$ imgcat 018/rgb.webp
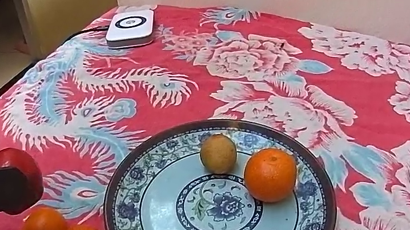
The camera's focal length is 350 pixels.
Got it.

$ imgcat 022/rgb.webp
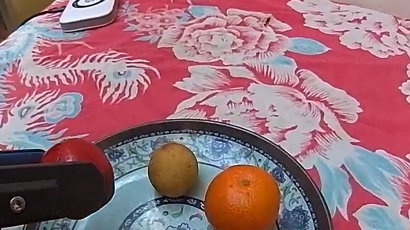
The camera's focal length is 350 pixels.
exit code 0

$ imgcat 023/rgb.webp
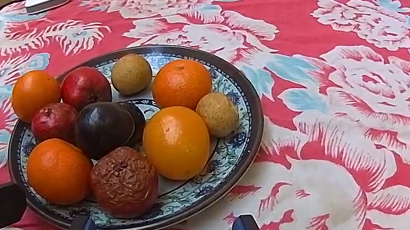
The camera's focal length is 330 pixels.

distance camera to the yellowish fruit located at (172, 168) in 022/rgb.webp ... 0.17 m
